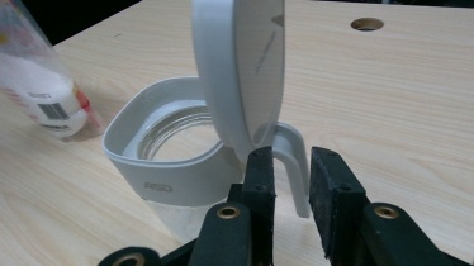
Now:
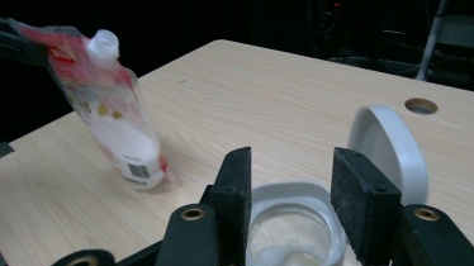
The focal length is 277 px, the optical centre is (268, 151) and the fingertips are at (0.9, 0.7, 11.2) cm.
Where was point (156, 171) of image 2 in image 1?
[76, 111]
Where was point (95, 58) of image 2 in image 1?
out of view
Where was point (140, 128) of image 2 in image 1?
[44, 63]
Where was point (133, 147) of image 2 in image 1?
[40, 84]
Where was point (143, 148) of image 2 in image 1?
[53, 84]
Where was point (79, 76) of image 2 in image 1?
out of view
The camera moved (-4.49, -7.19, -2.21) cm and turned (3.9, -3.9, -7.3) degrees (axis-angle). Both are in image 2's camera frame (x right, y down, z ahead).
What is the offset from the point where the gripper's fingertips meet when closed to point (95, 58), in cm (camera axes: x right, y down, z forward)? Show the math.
Match in image 1: out of view, so can't triangulate
Estimated depth ~ 23.2 cm
Right of the camera ~ -14.6 cm
Down from the camera ~ -7.9 cm
Offset = (right, down, depth) - fingertips = (-14.6, -7.9, 23.2) - (0.9, 0.7, 11.2) = (-15.5, -8.6, 12.0) cm
Would closing now pinch that exact spot? no
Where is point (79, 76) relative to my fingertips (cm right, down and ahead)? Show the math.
Match in image 1: out of view, so can't triangulate
Estimated depth ~ 27.4 cm
Right of the camera ~ -19.0 cm
Down from the camera ~ -7.5 cm
Offset = (right, down, depth) - fingertips = (-19.0, -7.5, 27.4) - (0.9, 0.7, 11.2) = (-19.9, -8.2, 16.2) cm
Would closing now pinch that exact spot? no
